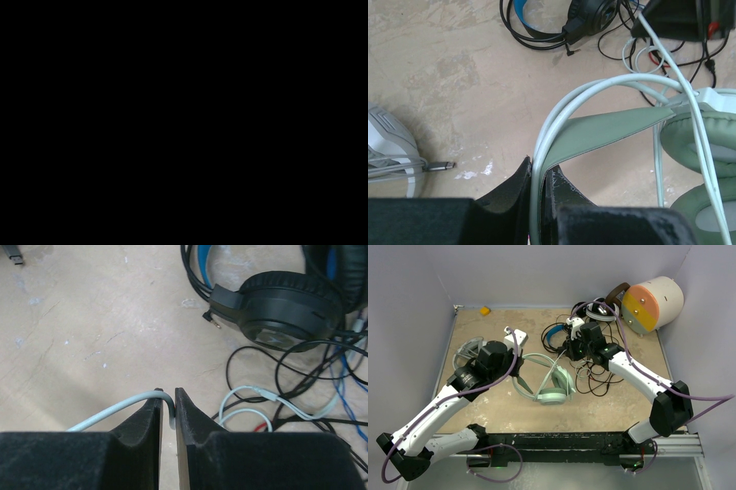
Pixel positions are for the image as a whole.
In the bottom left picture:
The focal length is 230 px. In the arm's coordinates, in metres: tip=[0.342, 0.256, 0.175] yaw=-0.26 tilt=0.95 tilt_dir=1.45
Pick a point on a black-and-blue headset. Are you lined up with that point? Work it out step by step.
Black-and-blue headset: at (279, 308)
Where the gripper would land, going straight down: (192, 384)
Error right in the picture ≈ 0.089 m
Error up in the picture ≈ 0.071 m
Picture right, in the arm's axes = (cos(yaw), sin(yaw)) = (cos(-0.26), sin(-0.26)) = (0.966, -0.257)
Picture up, in the arm's axes = (-sin(yaw), cos(yaw)) = (0.257, 0.966)
Move = error right * picture right + error up * picture up = 0.089 * (0.966, -0.257) + 0.071 * (0.257, 0.966) = (0.104, 0.046) m
Target = tip + move = (0.342, 0.256) + (0.104, 0.046) = (0.446, 0.302) m
Length of the move = sqrt(0.104^2 + 0.046^2) = 0.114 m
Lined up (within 0.02 m)? 0.114 >= 0.02, so no
